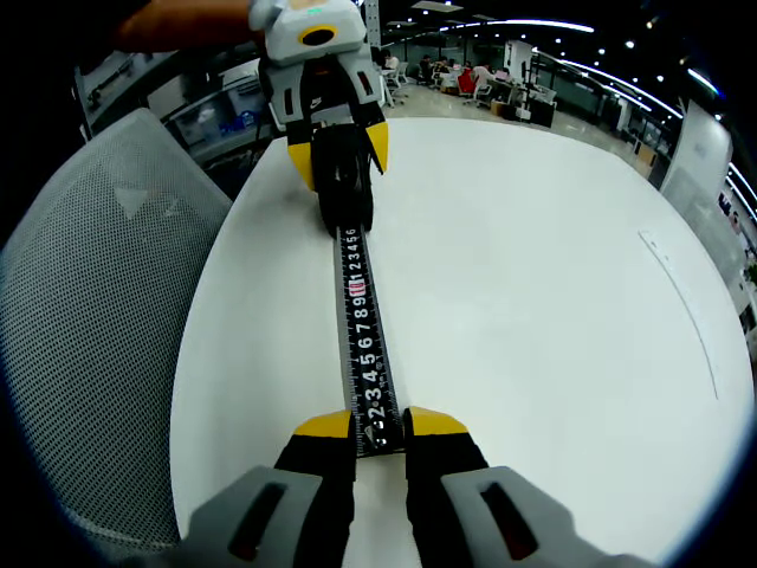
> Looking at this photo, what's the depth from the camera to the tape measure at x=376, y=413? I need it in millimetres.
116
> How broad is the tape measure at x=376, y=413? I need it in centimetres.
2.5
